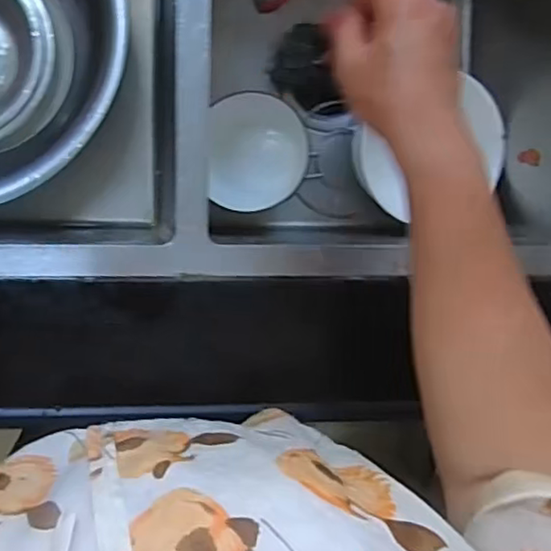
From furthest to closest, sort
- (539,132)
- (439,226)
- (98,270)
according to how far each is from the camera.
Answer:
(539,132), (98,270), (439,226)

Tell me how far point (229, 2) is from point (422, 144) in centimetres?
35.1

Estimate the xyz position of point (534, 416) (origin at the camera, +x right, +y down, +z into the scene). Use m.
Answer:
(0.134, 0.073, 0.370)

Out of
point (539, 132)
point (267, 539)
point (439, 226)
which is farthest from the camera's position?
point (539, 132)

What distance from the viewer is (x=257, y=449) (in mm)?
344

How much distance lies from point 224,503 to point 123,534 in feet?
0.169

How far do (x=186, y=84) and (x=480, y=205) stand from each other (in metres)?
0.219

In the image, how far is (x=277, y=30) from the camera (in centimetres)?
62.3

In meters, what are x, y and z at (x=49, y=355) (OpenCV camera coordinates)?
(-0.185, 0.064, 0.478)

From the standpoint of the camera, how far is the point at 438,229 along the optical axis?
0.363 meters

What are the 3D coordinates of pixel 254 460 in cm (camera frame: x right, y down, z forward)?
(-1.4, 9.4, 33.2)

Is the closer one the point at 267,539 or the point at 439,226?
the point at 267,539

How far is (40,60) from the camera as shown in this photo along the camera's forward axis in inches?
21.13

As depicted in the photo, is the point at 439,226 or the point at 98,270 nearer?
the point at 439,226

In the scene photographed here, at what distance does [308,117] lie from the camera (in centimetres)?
65.2

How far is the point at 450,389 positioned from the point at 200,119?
24.5 centimetres

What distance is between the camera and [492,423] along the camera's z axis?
0.372m

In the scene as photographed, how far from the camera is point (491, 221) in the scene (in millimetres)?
361

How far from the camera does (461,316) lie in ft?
1.213

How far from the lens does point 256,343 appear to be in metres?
0.505

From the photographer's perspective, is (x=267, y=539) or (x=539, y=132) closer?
(x=267, y=539)

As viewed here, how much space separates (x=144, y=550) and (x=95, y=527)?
0.093 ft

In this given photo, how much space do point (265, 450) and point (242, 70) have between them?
1.384 feet
